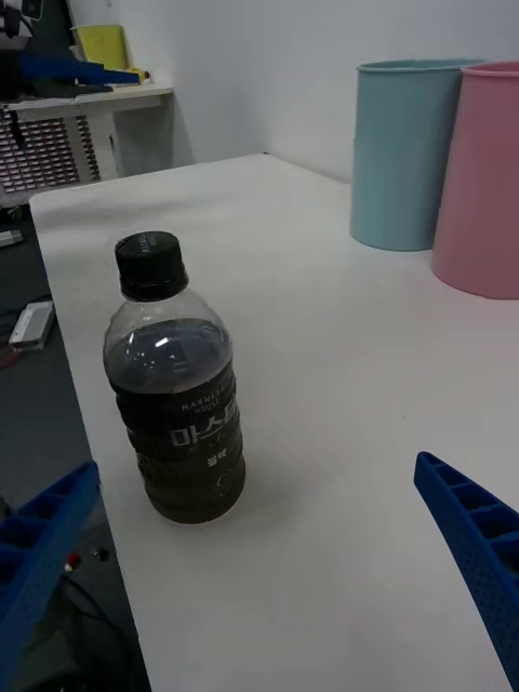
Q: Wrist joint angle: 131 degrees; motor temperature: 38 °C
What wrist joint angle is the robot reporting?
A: 131 degrees
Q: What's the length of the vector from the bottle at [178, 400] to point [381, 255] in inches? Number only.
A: 18.5
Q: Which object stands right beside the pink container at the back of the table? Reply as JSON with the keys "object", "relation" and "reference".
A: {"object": "light blue container", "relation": "next to", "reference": "pink container"}
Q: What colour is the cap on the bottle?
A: The cap is black.
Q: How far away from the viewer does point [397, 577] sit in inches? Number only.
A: 9.6
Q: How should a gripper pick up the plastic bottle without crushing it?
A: Grip it gently around the middle with just enough force to hold it, and keep it upright as it lifts.
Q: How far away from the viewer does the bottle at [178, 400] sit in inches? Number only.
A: 8.3
